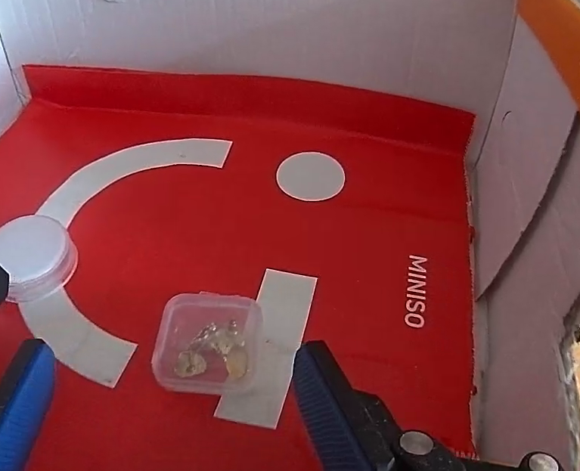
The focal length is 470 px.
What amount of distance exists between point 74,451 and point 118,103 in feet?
0.630

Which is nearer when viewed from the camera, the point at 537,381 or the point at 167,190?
the point at 537,381

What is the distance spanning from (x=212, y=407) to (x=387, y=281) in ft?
0.272

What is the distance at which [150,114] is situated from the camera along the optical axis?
0.245 m

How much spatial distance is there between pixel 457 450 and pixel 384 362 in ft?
0.135

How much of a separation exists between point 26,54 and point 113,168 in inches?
3.99

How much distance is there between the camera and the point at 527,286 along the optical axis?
14.2 cm

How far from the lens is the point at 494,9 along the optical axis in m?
0.172

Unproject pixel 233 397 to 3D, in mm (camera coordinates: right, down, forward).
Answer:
(-17, 52, 144)

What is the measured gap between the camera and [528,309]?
0.137 metres

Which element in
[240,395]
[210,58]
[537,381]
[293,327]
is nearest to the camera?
[537,381]

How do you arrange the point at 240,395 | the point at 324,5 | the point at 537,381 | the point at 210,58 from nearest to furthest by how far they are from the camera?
the point at 537,381
the point at 240,395
the point at 324,5
the point at 210,58

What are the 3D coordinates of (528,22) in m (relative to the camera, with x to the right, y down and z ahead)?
(0.100, -0.081, 0.154)

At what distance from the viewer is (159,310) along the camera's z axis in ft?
0.547

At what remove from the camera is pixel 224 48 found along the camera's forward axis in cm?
21.8

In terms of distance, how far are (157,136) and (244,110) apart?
0.048 m

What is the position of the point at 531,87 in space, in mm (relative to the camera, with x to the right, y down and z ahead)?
(97, -54, 156)

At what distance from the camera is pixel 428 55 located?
199mm

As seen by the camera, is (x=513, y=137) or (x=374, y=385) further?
(x=513, y=137)

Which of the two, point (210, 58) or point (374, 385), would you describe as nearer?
point (374, 385)

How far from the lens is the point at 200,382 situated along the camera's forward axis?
0.145m

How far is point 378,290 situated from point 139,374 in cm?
9.4

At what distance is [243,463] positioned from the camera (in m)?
0.128
